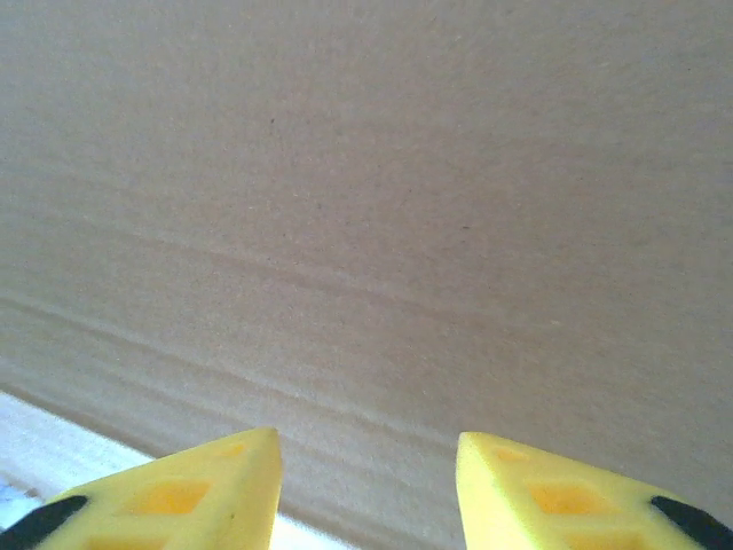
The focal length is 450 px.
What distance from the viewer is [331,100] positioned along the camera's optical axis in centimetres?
15.8

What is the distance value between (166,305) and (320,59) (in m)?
0.121

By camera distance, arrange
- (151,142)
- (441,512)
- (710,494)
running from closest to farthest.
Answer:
(710,494), (441,512), (151,142)

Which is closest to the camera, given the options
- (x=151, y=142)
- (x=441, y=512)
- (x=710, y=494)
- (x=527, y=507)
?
(x=527, y=507)

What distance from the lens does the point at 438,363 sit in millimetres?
157

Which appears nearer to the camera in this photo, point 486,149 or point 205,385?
point 486,149

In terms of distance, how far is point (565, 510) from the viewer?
2.80 inches

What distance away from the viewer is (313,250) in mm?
169

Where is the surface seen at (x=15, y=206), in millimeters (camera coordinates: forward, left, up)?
(225, 177, 36)

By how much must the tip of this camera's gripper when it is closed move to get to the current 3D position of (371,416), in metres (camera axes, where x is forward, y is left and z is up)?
(0.076, -0.001, -0.016)

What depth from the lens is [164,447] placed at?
21.1 cm

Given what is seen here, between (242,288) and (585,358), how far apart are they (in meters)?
0.128

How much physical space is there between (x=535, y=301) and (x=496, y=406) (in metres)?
0.038

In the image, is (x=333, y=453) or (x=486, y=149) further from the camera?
(x=333, y=453)

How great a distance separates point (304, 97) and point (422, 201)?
57 millimetres

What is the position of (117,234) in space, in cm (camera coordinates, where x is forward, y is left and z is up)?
(20.3, 11.3, 2.0)

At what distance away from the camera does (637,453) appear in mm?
136

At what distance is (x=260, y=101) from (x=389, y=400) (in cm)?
12.1

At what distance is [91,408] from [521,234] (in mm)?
221

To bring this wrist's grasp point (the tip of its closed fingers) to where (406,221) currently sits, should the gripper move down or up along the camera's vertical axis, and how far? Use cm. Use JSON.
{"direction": "up", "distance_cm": 5.5}

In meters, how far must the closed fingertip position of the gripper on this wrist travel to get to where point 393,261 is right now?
0.078

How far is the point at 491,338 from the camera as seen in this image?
14.9 centimetres

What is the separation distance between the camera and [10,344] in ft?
0.793

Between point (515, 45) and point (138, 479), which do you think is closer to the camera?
point (138, 479)

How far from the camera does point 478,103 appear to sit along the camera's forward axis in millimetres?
140

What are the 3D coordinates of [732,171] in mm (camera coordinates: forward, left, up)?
(117, -96, 28)

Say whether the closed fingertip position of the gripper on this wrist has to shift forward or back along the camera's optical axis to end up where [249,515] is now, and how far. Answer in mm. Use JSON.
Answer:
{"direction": "back", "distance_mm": 21}
